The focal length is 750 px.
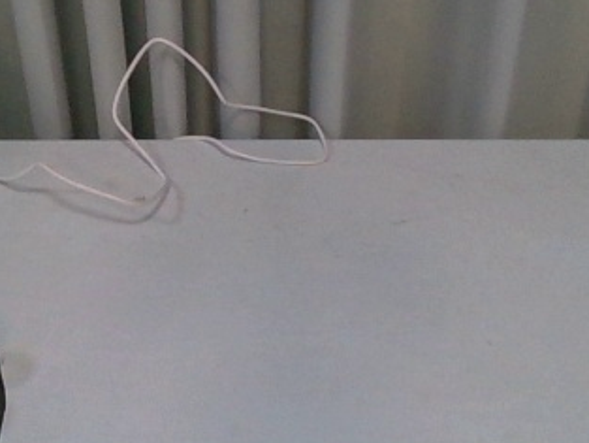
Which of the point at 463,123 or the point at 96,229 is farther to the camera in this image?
the point at 463,123

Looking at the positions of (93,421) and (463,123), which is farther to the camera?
(463,123)

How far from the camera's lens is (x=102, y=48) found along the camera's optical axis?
1.874ft

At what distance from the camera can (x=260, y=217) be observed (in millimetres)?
505

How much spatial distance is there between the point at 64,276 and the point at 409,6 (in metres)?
0.347

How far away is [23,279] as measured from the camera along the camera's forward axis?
17.29 inches

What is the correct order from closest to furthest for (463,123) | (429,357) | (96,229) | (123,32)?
(429,357), (96,229), (123,32), (463,123)

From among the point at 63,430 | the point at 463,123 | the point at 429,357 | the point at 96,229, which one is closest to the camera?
the point at 63,430

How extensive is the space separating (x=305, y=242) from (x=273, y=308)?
0.069 m

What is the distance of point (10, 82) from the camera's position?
0.625 m

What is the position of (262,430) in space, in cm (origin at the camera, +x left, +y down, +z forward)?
(1.5, 9.8, 35.2)

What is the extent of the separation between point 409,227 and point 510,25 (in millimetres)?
194

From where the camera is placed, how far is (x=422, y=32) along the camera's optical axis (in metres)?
0.619

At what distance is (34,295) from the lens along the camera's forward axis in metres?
0.428

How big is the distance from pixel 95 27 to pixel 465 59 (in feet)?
0.985

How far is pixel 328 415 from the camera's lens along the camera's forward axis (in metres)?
0.362

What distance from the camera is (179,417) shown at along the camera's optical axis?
35.7cm

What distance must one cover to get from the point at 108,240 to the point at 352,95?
255 millimetres

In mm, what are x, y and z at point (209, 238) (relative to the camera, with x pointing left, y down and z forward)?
(55, 11, 484)

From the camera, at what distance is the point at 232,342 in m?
0.402

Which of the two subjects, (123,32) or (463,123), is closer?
(123,32)

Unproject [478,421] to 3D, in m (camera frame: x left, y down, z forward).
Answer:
(-0.086, 0.094, 0.363)

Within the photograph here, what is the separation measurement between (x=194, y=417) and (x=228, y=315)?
0.249ft
